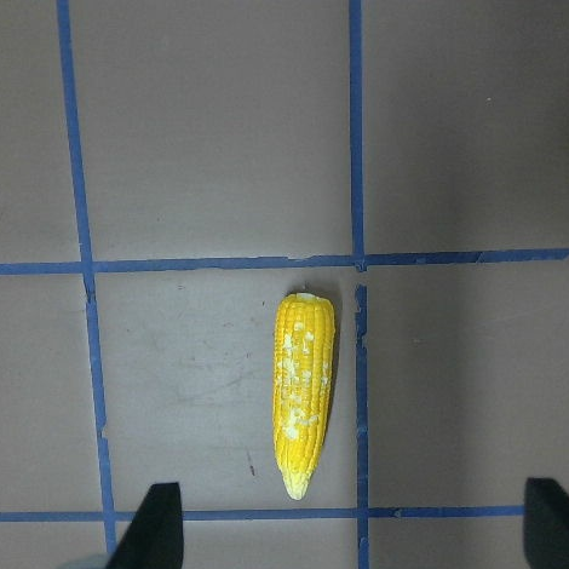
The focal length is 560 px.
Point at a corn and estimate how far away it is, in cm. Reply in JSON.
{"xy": [305, 315], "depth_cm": 44.8}
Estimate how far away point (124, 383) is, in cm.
50.1
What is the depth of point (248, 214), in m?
0.475
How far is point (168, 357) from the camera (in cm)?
49.7
